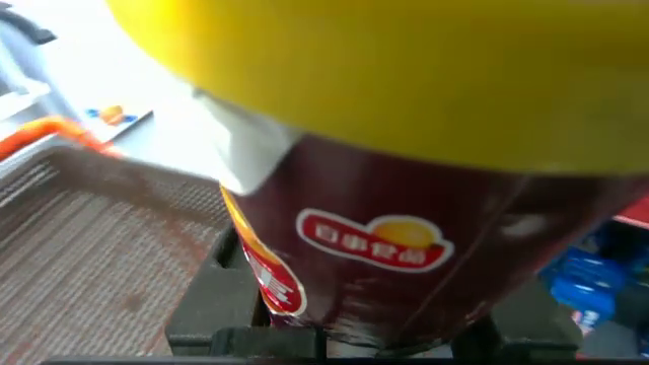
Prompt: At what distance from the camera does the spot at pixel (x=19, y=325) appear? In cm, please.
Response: around 42.5 cm

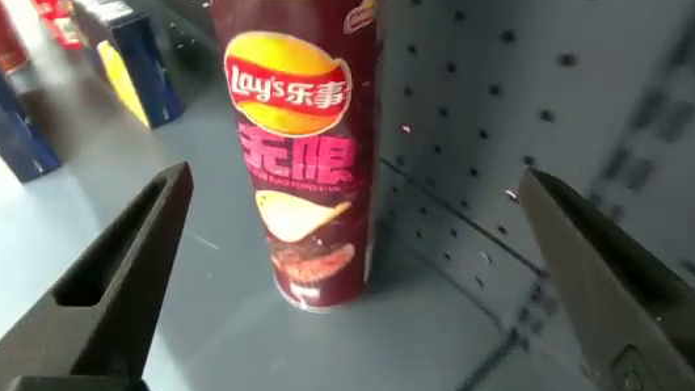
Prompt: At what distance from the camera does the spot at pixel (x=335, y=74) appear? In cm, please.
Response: around 16.4 cm

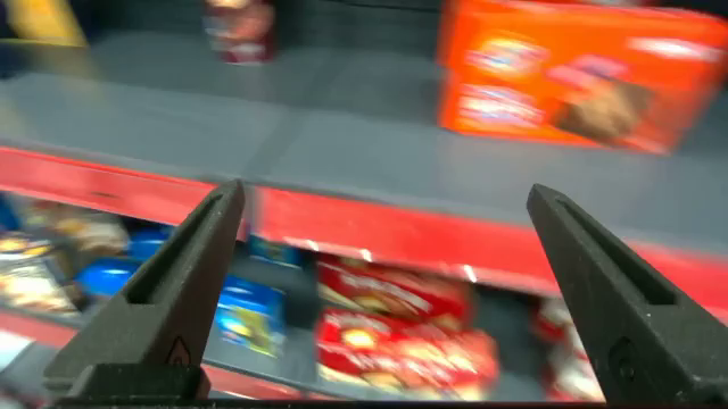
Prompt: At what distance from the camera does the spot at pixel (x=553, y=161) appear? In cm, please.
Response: around 34.4 cm

